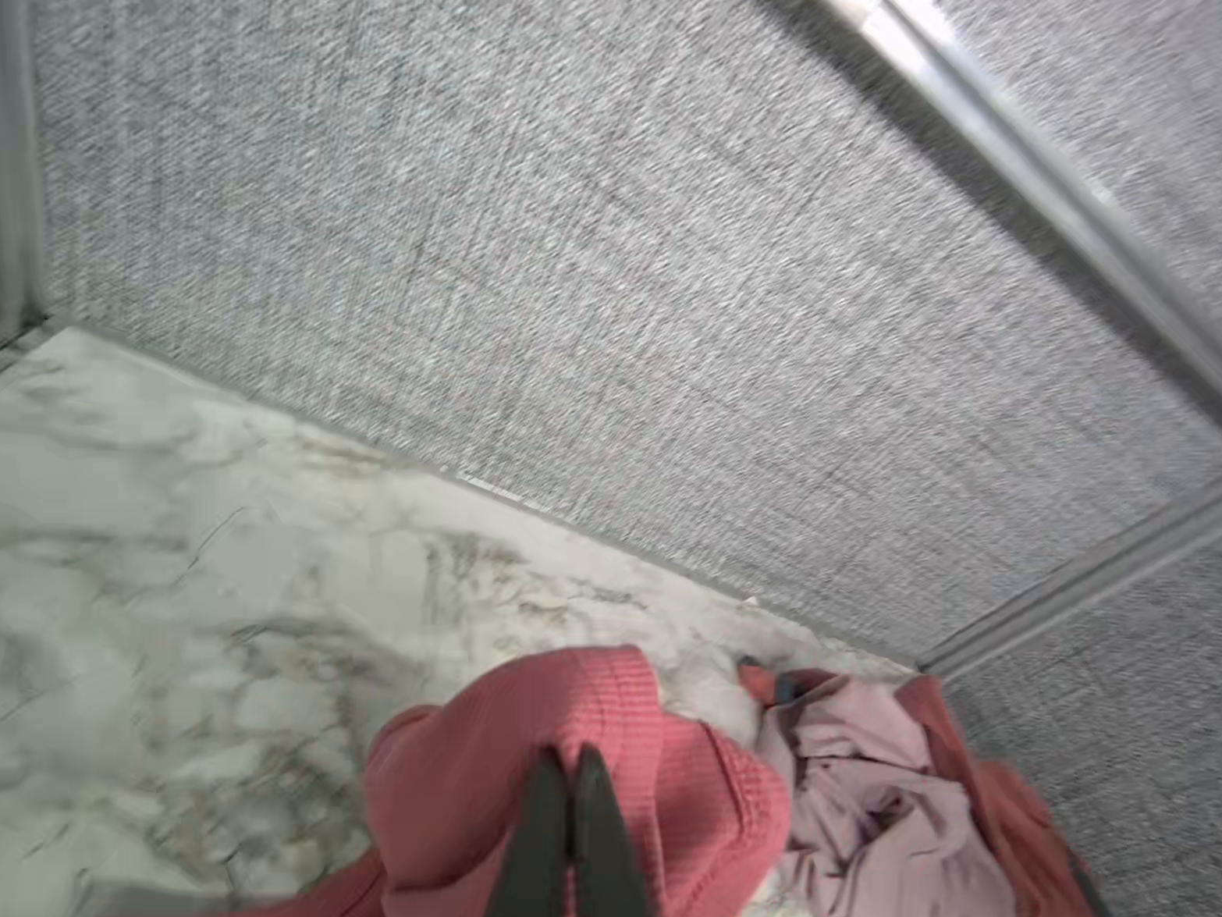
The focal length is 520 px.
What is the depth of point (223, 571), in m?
0.371
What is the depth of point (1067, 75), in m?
0.375
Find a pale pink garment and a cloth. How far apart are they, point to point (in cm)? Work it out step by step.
Pale pink garment: at (888, 860), depth ≈ 42.8 cm
Cloth: at (607, 710), depth ≈ 9.6 cm
Difference across the image ≈ 36.0 cm
Depth difference = 42.8 − 9.6 = 33.2 cm
Straight-line distance = √(difference across the image² + depth difference²) = √(36.0² + 33.2²) = 49.0 cm
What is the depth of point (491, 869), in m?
0.091
